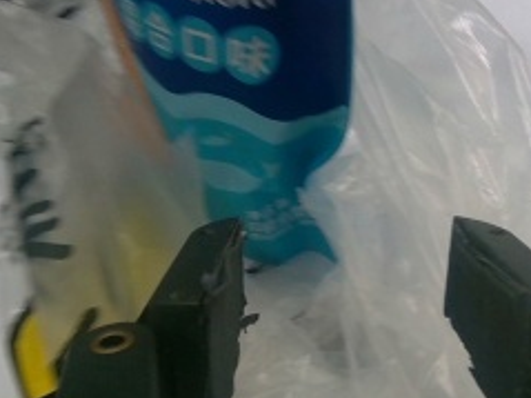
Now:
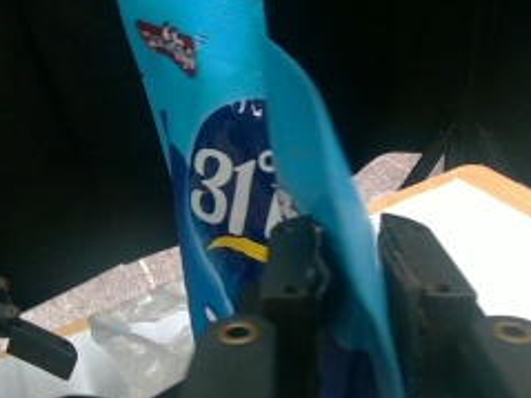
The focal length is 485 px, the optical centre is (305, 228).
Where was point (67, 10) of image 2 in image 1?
out of view
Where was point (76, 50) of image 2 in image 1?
out of view
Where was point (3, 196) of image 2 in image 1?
out of view
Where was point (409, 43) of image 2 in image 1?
out of view
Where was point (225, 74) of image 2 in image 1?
out of view
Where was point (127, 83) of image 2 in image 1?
out of view
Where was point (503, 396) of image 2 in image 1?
on the gripper
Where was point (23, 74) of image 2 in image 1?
out of view
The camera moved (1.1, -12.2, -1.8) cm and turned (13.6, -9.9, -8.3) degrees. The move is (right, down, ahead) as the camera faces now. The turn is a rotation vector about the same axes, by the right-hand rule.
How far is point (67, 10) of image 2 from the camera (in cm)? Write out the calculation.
Match in image 1: out of view, so can't triangulate
Depth by eye ≈ 91.7 cm
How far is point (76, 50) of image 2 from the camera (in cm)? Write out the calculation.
Match in image 1: out of view, so can't triangulate
Depth by eye ≈ 95.6 cm
